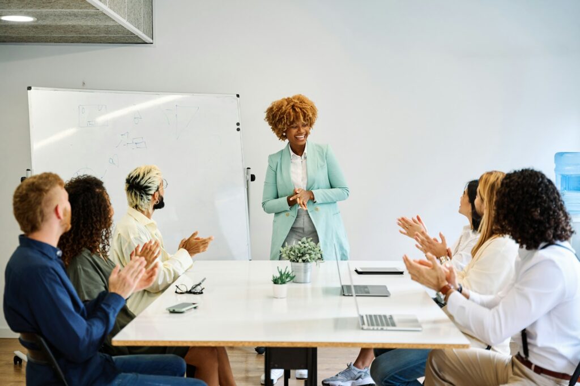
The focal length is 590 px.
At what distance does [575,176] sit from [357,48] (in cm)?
195

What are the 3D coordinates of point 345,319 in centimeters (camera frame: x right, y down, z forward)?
(19, 44, 204)

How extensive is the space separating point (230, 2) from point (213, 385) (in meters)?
3.08

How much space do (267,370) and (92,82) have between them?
3252mm

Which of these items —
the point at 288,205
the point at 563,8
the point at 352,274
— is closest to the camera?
the point at 352,274

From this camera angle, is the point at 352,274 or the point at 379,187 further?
the point at 379,187

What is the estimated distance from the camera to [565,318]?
191 cm

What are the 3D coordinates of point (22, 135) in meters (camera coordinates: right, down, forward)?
(-2.08, -0.45, 4.60)

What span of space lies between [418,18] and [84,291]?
134 inches

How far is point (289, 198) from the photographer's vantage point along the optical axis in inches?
139

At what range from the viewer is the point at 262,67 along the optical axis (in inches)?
181

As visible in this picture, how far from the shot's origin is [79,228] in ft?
7.40

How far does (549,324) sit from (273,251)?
6.43ft

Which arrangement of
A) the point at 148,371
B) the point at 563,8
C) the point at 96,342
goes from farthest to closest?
the point at 563,8 → the point at 148,371 → the point at 96,342

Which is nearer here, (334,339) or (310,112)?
(334,339)

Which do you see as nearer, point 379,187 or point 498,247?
point 498,247

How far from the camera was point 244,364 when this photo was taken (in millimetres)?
3852

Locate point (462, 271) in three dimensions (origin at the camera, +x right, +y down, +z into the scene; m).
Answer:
(0.78, 0.36, 2.66)

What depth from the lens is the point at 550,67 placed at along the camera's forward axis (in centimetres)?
455

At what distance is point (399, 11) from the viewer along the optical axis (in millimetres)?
4551

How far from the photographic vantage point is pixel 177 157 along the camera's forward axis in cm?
435

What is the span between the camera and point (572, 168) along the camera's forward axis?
179 inches

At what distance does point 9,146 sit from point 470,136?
3.60 meters
